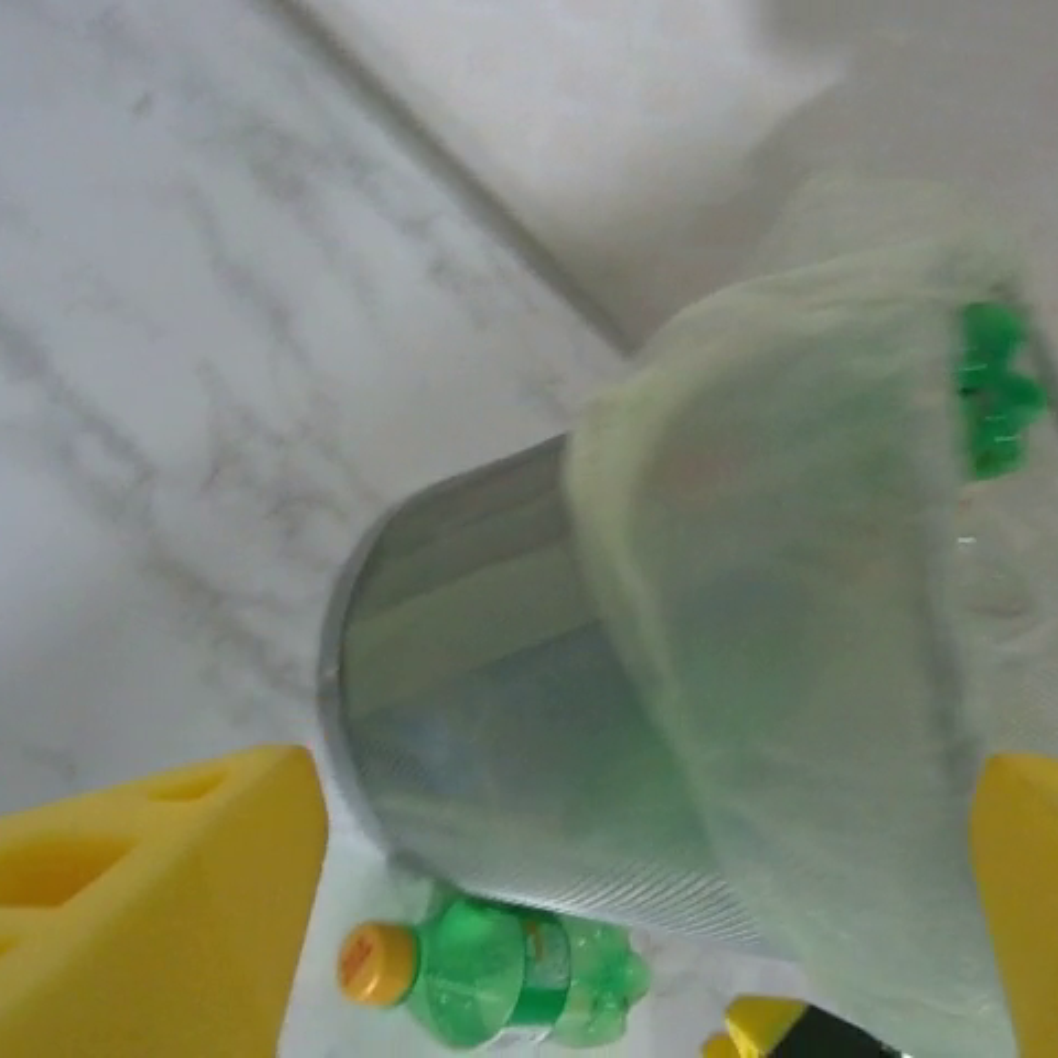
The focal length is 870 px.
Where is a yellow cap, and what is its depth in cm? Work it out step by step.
Pixel: (373, 957)
Opposite edges: (376, 922), (376, 1003)
Size in pixels = 1003 - 922 = 81 px
Real size ≈ 3.0 cm
Depth = focal length × real size / size in pixels = 870 × 3.0 / 81 = 32.2 cm
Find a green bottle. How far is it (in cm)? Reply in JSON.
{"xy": [488, 970], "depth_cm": 35.7}
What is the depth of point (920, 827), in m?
0.199
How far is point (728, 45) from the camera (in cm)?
43.3
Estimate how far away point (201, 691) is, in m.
0.336
